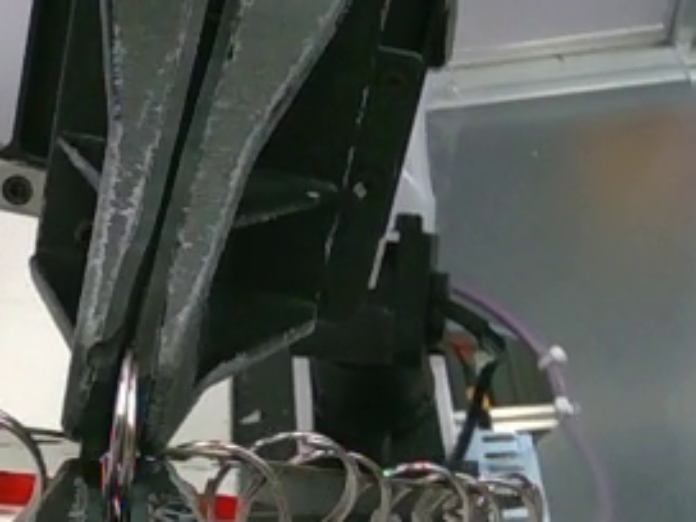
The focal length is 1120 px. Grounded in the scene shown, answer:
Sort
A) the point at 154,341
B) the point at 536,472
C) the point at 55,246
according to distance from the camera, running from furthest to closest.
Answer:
the point at 536,472
the point at 55,246
the point at 154,341

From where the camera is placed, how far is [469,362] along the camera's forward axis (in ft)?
2.15

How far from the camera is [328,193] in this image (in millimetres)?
193

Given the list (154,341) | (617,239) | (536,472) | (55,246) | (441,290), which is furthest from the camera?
(617,239)

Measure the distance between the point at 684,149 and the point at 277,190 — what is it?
25.29 inches

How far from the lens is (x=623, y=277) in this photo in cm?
71.0

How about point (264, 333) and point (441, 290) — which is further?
point (441, 290)

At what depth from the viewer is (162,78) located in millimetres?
150

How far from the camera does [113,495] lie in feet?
0.41

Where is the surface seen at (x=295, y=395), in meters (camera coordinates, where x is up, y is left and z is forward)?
(-0.080, 0.033, 0.659)

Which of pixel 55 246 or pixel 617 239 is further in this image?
pixel 617 239

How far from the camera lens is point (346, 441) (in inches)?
24.59

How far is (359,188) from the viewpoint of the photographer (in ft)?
0.66

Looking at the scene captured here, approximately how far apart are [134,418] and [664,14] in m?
0.77

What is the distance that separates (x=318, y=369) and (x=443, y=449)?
0.262ft

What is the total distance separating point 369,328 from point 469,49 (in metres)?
0.35

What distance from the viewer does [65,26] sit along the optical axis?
0.20 metres

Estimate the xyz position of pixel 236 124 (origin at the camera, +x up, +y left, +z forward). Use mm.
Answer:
(18, 16, 152)

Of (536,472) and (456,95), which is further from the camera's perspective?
(456,95)

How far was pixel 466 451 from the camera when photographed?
24.07 inches

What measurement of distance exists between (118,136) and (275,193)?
4.3 centimetres

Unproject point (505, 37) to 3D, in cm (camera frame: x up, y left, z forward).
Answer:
(15.8, -10.7, 84.2)

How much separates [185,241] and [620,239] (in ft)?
2.03
